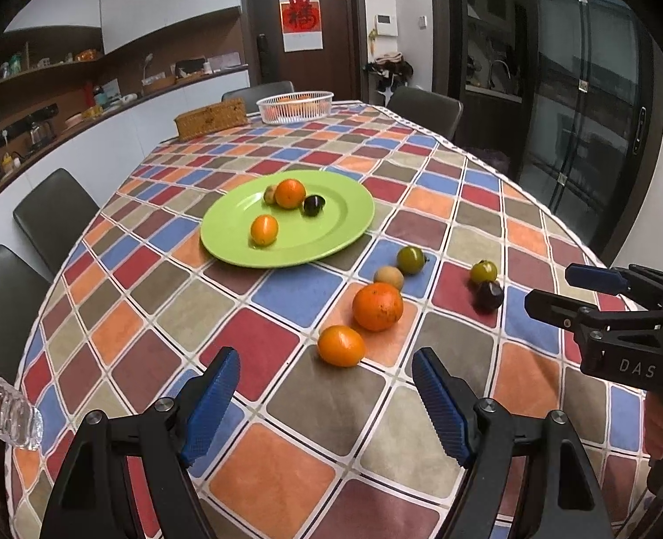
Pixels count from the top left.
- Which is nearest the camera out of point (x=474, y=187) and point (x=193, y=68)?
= point (x=474, y=187)
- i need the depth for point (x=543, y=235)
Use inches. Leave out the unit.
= 12.2
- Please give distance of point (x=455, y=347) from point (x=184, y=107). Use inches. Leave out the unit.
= 81.4
